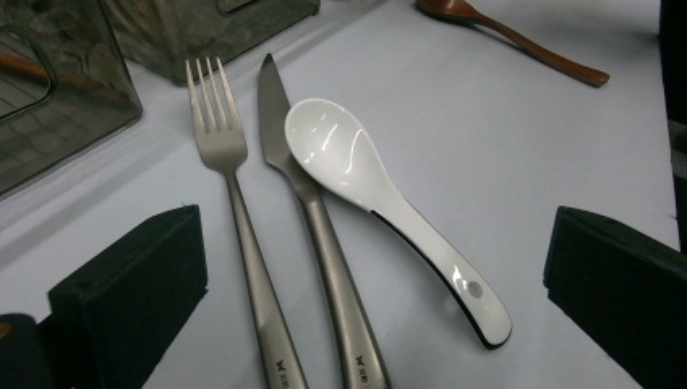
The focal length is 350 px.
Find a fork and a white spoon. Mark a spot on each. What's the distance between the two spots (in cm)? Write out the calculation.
Fork: pixel (221, 138), depth ≈ 18.1 cm
White spoon: pixel (328, 138), depth ≈ 16.9 cm
Offset in the image plane ≈ 5.6 cm
Depth offset = 18.1 − 16.9 = 1.2 cm
Distance = √(offset in the image plane² + depth offset²) = √(5.6² + 1.2²) = 5.7 cm
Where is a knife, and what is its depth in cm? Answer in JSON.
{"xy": [363, 368], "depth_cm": 11.6}
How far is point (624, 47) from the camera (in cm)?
31.0
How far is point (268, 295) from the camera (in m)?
0.130
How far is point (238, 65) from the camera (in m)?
0.231
